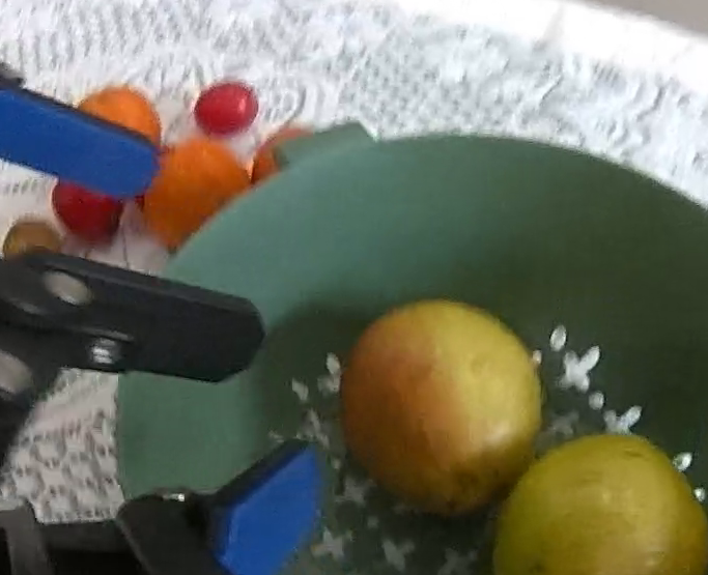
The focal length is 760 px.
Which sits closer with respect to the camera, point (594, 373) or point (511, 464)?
point (511, 464)

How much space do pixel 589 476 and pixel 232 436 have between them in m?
0.11

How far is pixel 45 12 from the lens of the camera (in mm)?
488

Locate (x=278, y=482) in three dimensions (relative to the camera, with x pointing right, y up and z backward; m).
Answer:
(-0.012, -0.030, -0.117)

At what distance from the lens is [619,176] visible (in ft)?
0.80

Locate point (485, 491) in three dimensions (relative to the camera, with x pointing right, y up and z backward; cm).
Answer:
(3.7, -6.0, -22.1)

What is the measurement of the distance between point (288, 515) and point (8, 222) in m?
0.29

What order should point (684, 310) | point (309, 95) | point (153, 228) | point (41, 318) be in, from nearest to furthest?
point (41, 318)
point (684, 310)
point (153, 228)
point (309, 95)

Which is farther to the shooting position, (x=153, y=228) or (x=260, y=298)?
(x=153, y=228)

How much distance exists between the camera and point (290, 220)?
0.824ft

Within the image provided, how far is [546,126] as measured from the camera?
393 mm

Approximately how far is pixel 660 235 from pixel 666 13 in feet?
1.17

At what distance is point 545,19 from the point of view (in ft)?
1.53

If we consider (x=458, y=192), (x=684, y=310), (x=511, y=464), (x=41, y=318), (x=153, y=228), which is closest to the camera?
(x=41, y=318)

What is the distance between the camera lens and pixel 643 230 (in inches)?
9.68

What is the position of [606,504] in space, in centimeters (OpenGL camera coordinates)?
(6.4, -5.7, -19.0)

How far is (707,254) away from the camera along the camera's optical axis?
0.763 ft

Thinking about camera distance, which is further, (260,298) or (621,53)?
(621,53)

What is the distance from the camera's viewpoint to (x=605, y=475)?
196 mm

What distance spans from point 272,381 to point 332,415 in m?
0.03

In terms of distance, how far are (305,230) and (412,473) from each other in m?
0.09

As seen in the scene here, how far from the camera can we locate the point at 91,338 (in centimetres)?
12.6

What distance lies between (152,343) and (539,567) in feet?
0.37
